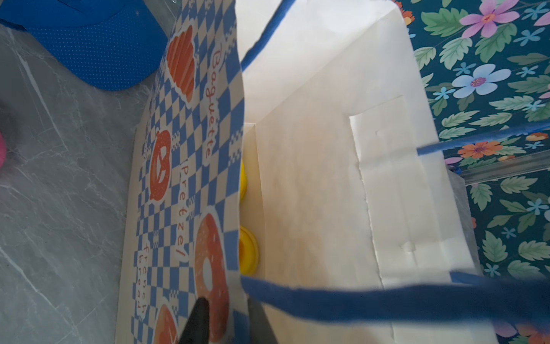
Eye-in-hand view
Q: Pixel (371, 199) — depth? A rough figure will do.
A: The estimated depth of pixel (371, 199) from the camera is 0.20 meters.
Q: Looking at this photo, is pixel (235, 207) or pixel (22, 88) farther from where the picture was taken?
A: Checking pixel (235, 207) against pixel (22, 88), the farther from the camera turns out to be pixel (22, 88).
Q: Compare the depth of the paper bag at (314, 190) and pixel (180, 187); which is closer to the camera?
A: Weighing the paper bag at (314, 190) against pixel (180, 187) for camera distance, the nearer is pixel (180, 187).
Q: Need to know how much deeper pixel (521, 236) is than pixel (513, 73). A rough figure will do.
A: Relative to the camera, pixel (521, 236) is deeper than pixel (513, 73) by 0.22 meters.
